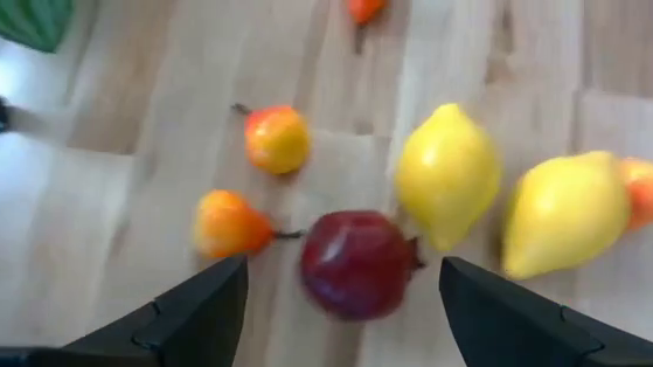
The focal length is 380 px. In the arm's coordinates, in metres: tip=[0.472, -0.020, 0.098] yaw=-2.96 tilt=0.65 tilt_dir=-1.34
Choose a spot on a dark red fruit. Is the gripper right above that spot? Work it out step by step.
Dark red fruit: at (359, 263)
Spot straight below the gripper: (343, 289)
Gap right in the picture ≈ 0.006 m
Gap up in the picture ≈ 0.009 m
Picture right, in the arm's axes = (cos(yaw), sin(yaw)) = (cos(-2.96), sin(-2.96)) = (-0.984, -0.181)
Picture up, in the arm's axes = (-sin(yaw), cos(yaw)) = (0.181, -0.984)
Move = gap right · picture right + gap up · picture up = 0.006 · (-0.984, -0.181) + 0.009 · (0.181, -0.984) = (-0.004, -0.010) m
Goal = tip + move = (0.472, -0.020) + (-0.004, -0.010) = (0.468, -0.030) m
Length of the move = √((-0.004)² + (-0.010)²) = 0.011 m
Lined up (within 0.02 m)? 0.011 < 0.02, so yes
